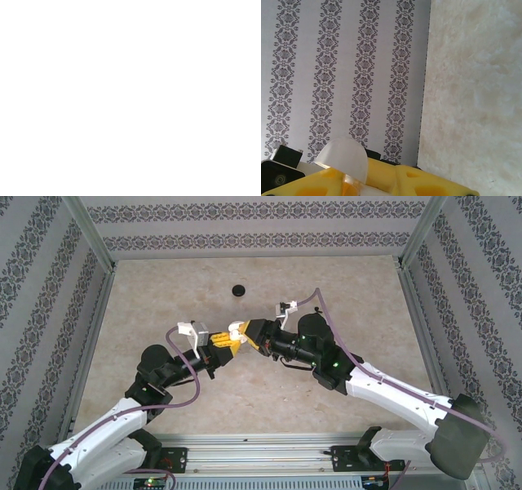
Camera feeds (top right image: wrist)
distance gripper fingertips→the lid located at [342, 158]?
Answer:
21 millimeters.
